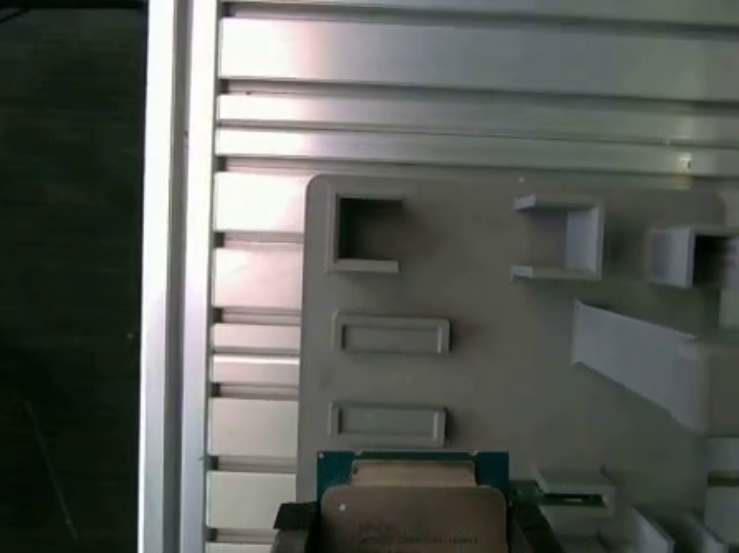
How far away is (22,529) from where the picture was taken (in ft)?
3.952

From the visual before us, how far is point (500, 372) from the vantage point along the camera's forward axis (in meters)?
0.343

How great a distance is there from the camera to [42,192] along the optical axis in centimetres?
118.3

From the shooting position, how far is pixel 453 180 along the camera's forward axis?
1.107 ft

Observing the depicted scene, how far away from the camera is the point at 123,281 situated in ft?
3.888

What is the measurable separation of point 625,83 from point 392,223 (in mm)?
143

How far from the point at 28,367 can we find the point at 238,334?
1018 mm

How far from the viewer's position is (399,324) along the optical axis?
329 millimetres

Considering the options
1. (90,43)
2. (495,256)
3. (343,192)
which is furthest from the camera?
(90,43)

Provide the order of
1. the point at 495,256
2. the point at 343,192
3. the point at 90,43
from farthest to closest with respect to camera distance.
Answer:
the point at 90,43
the point at 495,256
the point at 343,192

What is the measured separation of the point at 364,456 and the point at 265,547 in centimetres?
22.1

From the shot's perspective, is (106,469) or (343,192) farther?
(106,469)

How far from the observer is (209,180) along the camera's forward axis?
0.343 m

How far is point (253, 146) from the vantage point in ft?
1.126

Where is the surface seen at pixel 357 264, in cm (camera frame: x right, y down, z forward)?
(-0.5, -0.5, 30.1)

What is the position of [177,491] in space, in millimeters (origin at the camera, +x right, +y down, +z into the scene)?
(-104, 117, 357)

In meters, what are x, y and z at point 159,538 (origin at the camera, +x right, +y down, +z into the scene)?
(-0.113, 0.141, 0.353)

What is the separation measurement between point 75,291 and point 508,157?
1.044 meters

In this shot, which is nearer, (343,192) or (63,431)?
(343,192)

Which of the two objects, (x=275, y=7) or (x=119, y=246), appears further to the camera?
(x=119, y=246)

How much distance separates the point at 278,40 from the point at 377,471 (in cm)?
25.3

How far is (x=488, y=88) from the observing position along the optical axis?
341 mm

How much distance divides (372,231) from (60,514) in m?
1.134
